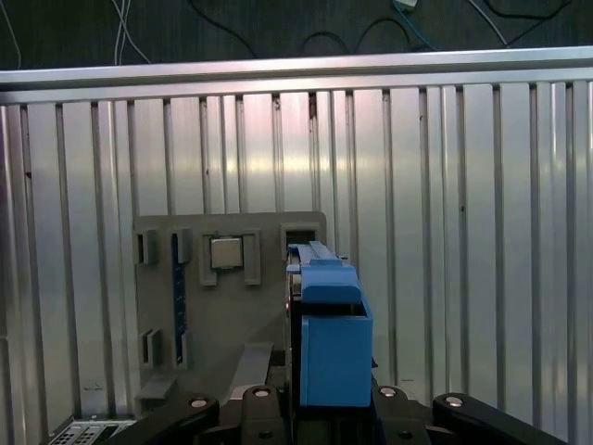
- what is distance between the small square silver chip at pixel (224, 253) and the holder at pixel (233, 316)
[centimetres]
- 7.1 centimetres
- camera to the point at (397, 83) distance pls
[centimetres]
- 39.7 centimetres
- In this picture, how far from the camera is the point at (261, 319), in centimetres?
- 39.9 centimetres
